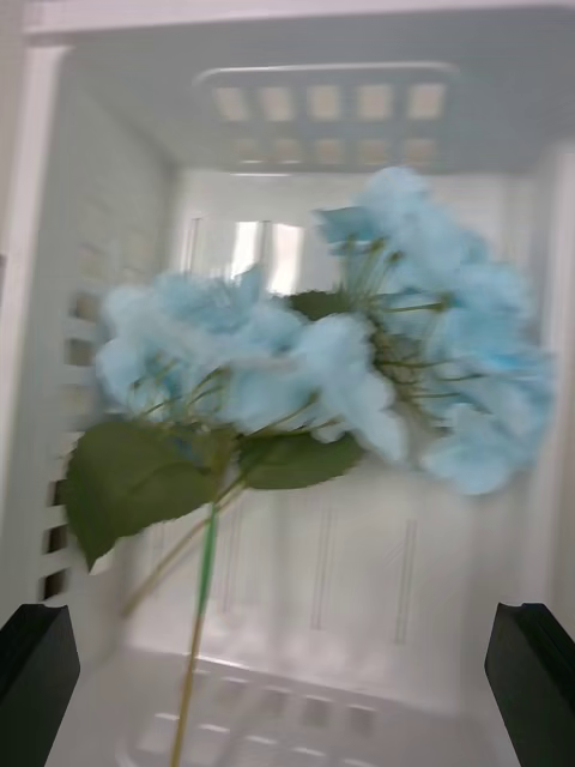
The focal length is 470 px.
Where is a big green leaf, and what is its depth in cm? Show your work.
Location: (110, 483)
Edges: (66, 512), (176, 449)
Size in pixels = sqrt((176 - 66)**2 + (512 - 449)**2) = 127 px
Real size ~ 7.0 cm
Depth = focal length * real size / size in pixels = 470 * 7.0 / 127 = 25.9 cm
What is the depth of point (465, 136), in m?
0.255
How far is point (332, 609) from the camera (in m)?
0.287
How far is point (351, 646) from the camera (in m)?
0.283
